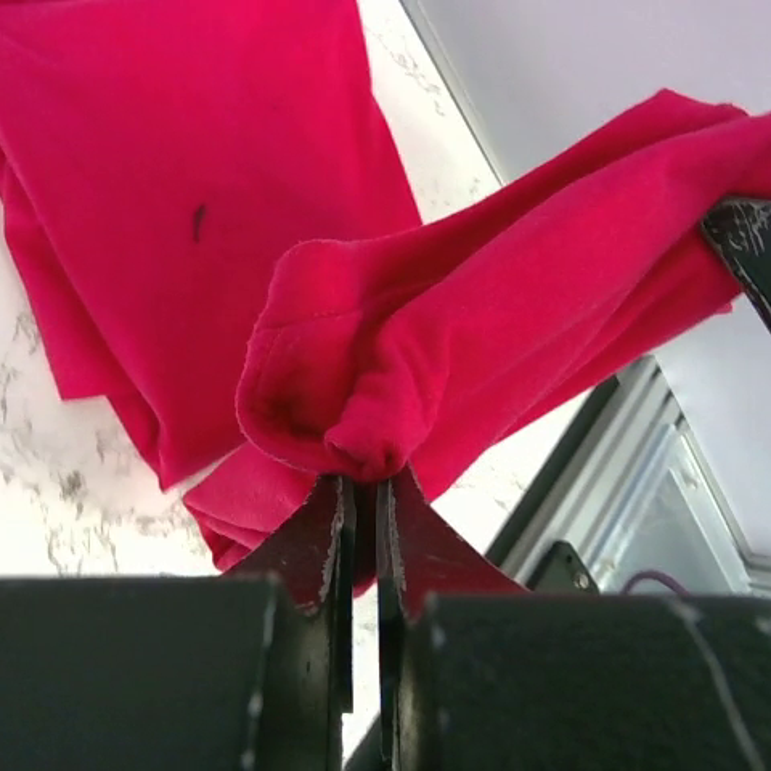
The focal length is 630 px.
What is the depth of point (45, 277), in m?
0.27
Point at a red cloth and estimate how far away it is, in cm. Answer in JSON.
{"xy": [175, 153], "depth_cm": 28.9}
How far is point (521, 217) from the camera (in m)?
0.16
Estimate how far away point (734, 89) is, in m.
0.40
